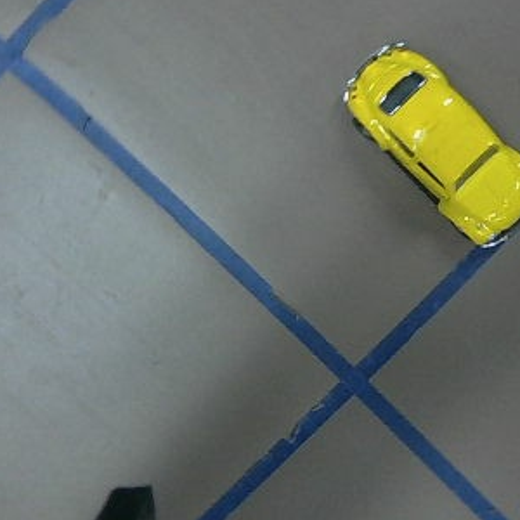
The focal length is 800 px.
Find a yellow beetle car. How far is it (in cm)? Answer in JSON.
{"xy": [404, 104], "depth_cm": 35.4}
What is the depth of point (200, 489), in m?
0.393
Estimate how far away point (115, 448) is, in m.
0.390
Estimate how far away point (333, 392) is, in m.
0.390
